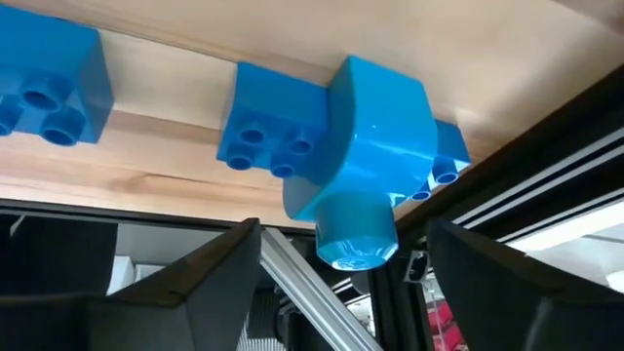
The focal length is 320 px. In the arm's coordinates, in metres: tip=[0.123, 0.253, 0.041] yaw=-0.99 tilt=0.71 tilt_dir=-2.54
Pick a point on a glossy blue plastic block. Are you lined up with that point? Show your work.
Glossy blue plastic block: at (366, 160)
Spot straight below the gripper: (349, 230)
Error right in the image ≈ 0.003 m
Error up in the image ≈ 0.024 m
Image right, in the arm's axes = (cos(yaw), sin(yaw)) = (cos(-0.99), sin(-0.99)) = (0.549, -0.836)
Image up, in the arm's axes = (-sin(yaw), cos(yaw)) = (0.836, 0.549)
Move = error right · image right + error up · image up = 0.003 · (0.549, -0.836) + 0.024 · (0.836, 0.549) = (0.022, 0.011) m
New position = tip + move = (0.123, 0.253) + (0.022, 0.011) = (0.145, 0.264) m
Length of the move = √(0.022² + 0.011²) = 0.025 m
Lined up (within 0.02 m)? 0.025 ≥ 0.02, so no
